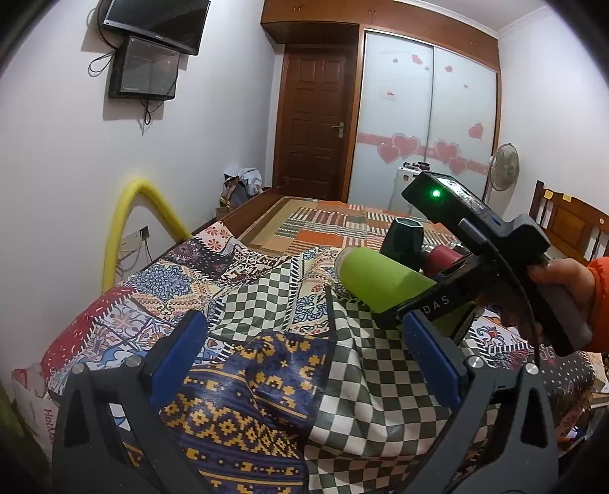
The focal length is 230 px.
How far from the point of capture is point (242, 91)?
5.776 feet

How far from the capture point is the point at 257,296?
0.308 metres

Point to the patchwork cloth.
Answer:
(243, 380)

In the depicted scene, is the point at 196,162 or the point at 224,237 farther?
the point at 196,162

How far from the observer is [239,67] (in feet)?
5.147

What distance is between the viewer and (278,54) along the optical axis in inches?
86.68

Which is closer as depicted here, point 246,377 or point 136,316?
point 246,377

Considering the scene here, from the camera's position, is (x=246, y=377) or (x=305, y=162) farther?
(x=305, y=162)

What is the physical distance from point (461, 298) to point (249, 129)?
2.432 metres

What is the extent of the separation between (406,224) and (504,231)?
200mm

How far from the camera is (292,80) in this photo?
2.346 m

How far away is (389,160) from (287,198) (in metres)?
1.196

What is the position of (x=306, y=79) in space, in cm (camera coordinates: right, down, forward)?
(1.7, -198.7, 231.1)

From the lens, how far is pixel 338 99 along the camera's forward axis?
2.340 m

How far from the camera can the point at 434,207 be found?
0.149 meters

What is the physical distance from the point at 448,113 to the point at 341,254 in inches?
91.15

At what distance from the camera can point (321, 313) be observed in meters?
0.241

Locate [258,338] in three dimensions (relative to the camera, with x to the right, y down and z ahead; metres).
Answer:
(-0.039, 0.079, 0.182)
